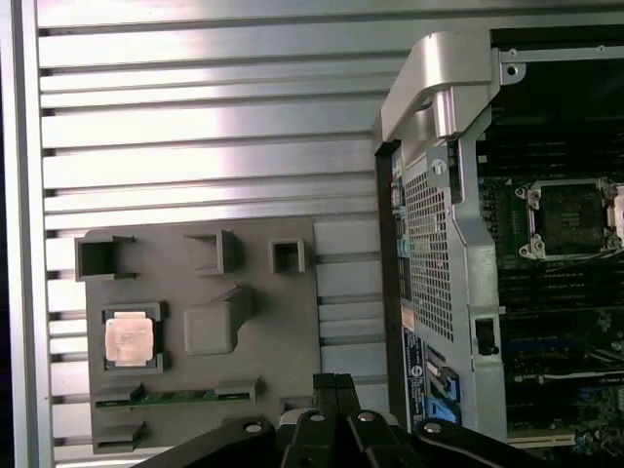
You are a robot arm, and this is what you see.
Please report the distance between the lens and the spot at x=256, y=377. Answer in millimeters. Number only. 364
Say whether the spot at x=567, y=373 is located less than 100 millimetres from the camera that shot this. No
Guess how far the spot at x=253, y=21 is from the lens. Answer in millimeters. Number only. 382
